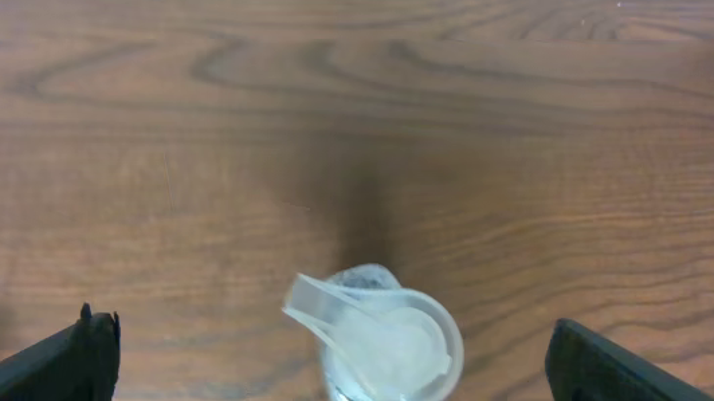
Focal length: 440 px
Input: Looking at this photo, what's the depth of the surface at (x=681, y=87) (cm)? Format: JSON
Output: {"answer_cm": 39}
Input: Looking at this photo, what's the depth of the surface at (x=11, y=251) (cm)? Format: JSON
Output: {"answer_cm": 28}
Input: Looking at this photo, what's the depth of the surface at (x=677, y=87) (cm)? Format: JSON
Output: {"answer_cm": 39}
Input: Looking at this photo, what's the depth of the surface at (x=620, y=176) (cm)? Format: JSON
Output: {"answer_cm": 35}
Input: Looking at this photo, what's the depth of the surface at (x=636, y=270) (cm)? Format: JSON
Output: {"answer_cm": 33}
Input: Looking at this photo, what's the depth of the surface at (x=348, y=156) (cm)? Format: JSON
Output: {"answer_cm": 33}
